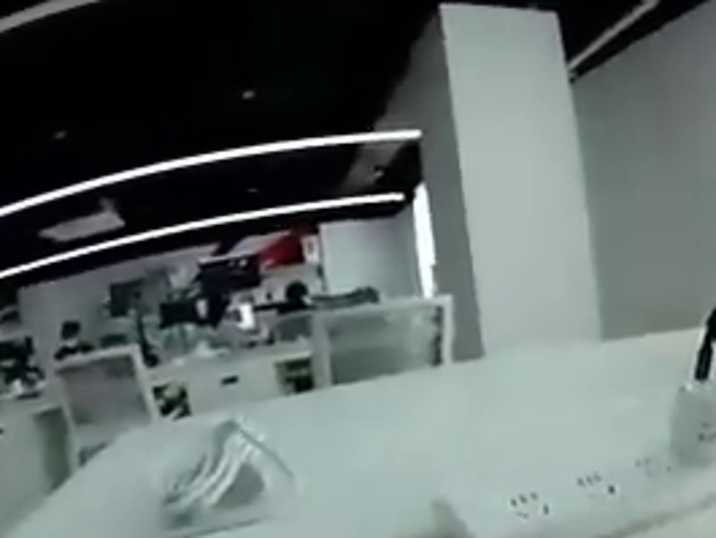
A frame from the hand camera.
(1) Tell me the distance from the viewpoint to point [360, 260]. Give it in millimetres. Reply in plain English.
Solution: Point [360, 260] sits 5355 mm from the camera.
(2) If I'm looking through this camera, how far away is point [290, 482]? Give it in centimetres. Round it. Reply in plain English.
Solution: In camera coordinates, point [290, 482] has a depth of 46 cm.
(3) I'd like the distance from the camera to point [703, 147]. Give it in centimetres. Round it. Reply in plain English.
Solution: Point [703, 147] is at a depth of 273 cm.
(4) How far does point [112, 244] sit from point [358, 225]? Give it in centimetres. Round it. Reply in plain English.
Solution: The direct distance between point [358, 225] and point [112, 244] works out to 236 cm.
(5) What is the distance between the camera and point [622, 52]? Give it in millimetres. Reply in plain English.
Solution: From where the picture was taken, point [622, 52] is about 3379 mm away.
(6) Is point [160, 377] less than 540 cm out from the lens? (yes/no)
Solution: Yes.
